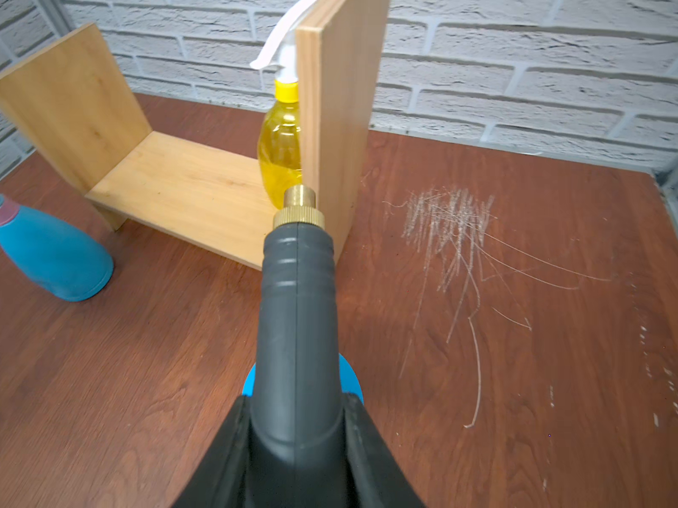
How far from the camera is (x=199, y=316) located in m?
0.358

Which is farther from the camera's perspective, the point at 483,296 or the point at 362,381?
the point at 483,296

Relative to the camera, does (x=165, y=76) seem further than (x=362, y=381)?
Yes

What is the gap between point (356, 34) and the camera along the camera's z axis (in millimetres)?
177

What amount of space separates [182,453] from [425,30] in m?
0.633

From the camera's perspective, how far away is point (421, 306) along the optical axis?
1.273 feet

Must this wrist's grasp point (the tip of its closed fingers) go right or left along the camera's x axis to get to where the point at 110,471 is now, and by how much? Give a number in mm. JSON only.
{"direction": "left", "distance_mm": 222}

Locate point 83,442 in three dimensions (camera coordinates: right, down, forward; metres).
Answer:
(-0.278, 0.191, 0.275)

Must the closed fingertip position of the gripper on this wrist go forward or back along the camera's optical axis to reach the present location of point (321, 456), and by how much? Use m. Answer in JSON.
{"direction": "back", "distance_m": 0.023}

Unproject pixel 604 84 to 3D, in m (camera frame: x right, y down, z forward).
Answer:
(0.389, -0.236, 0.484)

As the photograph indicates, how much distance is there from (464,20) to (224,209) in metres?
0.443

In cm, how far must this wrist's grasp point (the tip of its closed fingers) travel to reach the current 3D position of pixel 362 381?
25.8

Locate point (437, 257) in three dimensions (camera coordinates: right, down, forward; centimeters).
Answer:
(13.4, 0.4, 42.7)

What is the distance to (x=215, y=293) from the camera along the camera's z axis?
1.240 feet

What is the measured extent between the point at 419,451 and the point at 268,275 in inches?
11.50

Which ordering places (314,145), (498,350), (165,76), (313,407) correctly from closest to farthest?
(313,407) → (314,145) → (498,350) → (165,76)

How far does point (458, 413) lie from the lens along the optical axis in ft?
1.072

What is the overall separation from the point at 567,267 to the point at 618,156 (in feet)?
0.888

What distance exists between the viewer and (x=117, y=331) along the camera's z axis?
13.33 inches

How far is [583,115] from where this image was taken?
520 millimetres

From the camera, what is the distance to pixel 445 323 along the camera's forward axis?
37.9 centimetres

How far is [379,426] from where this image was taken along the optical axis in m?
0.314

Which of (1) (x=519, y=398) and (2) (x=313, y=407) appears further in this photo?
(1) (x=519, y=398)

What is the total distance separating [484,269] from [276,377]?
0.400m

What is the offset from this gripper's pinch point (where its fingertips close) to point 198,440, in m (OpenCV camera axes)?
(-0.137, 0.136, 0.194)

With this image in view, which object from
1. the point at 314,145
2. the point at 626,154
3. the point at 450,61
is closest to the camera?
the point at 314,145

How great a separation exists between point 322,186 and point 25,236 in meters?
0.344
